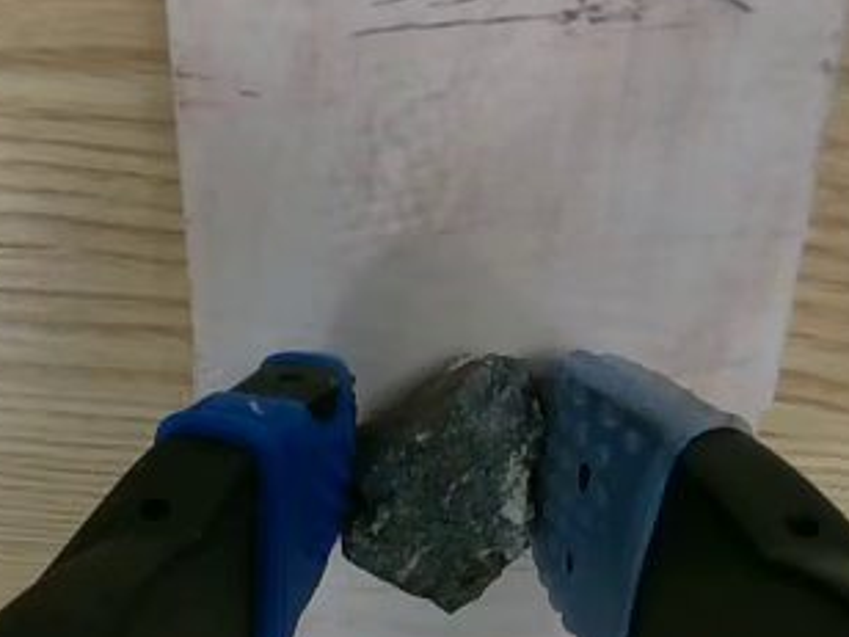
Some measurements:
width of the dark grey mineral seen at (447, 486) (m) = 0.020
the white streak plate seen at (533, 175) depth estimate (m) = 0.103
